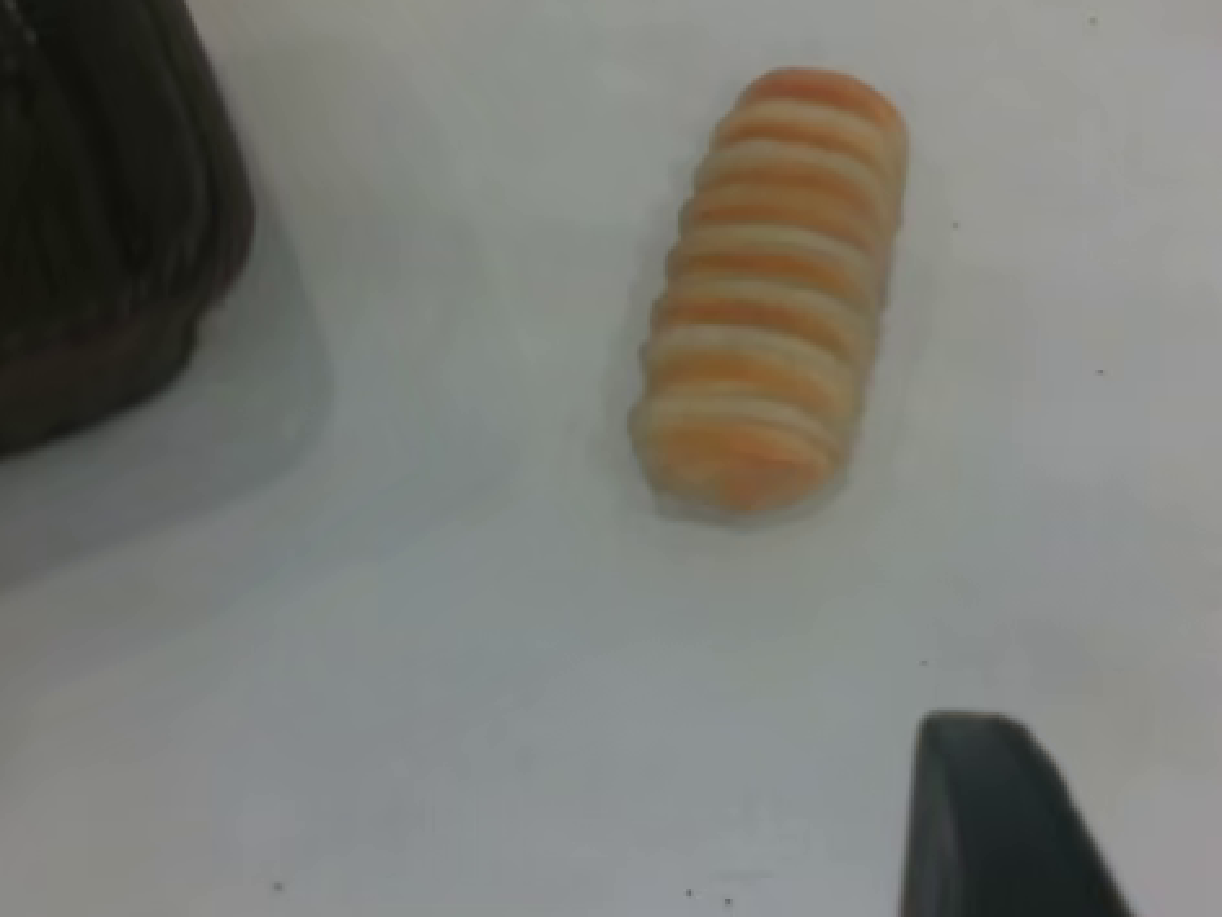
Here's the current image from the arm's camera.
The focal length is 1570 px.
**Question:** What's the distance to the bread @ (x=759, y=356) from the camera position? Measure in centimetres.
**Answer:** 43.2 cm

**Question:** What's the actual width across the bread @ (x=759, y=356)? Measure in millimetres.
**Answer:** 62 mm

